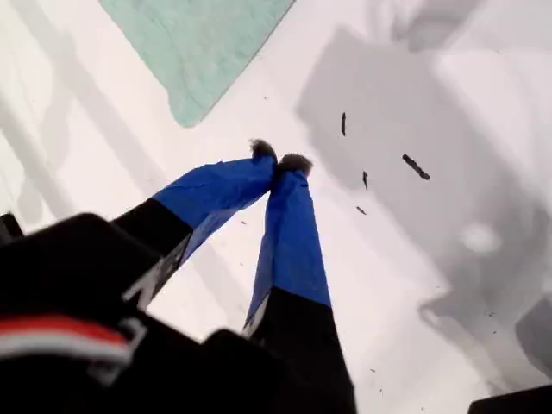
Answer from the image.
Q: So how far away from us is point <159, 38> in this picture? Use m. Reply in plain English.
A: Point <159, 38> appears at a camera distance of 0.291 m.
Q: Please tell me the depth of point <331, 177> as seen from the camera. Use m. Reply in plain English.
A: From the viewpoint of this photo, point <331, 177> is 0.237 m away.
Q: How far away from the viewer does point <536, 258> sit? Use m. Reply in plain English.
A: The camera sees point <536, 258> at a depth of 0.185 m.
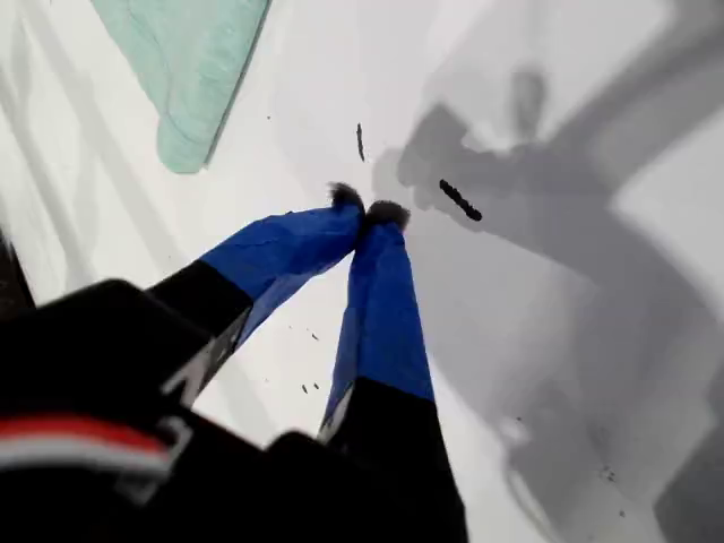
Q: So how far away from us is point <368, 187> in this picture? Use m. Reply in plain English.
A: Point <368, 187> appears at a camera distance of 0.194 m.
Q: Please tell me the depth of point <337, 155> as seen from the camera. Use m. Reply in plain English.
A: From the viewpoint of this photo, point <337, 155> is 0.201 m away.
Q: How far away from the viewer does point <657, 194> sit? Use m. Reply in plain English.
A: The camera sees point <657, 194> at a depth of 0.128 m.
